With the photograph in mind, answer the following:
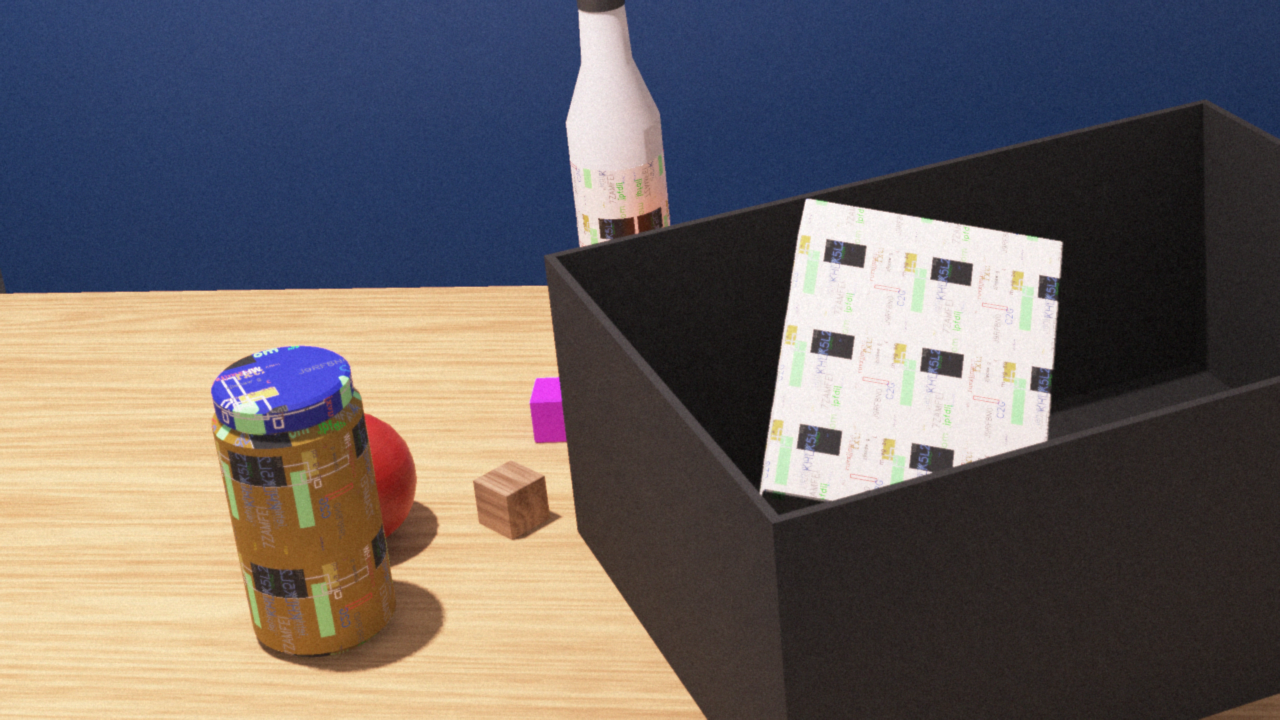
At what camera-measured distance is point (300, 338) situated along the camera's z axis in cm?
148.4

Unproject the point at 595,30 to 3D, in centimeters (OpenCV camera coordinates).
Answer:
(-2.7, -20.4, 136.8)

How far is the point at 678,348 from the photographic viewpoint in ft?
3.95

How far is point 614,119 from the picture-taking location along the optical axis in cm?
138.2

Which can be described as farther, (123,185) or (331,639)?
(123,185)

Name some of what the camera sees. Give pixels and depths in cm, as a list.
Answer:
- block (511, 499): 122.2 cm
- jar (303, 500): 109.8 cm

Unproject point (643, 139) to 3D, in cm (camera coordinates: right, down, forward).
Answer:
(0.2, -13.9, 139.1)

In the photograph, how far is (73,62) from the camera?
175.4 centimetres

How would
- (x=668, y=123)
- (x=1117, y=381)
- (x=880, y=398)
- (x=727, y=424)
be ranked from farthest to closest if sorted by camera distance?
(x=668, y=123) > (x=1117, y=381) > (x=727, y=424) > (x=880, y=398)

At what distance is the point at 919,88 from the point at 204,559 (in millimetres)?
689

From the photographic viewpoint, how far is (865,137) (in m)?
1.68

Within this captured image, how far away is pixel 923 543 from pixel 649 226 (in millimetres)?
523

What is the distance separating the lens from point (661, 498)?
1053 mm

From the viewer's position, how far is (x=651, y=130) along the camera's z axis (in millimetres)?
1395

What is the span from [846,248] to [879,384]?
0.252 feet

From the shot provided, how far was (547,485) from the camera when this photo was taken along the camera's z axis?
4.206ft

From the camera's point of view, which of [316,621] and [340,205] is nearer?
[316,621]

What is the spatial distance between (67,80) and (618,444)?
0.84 metres
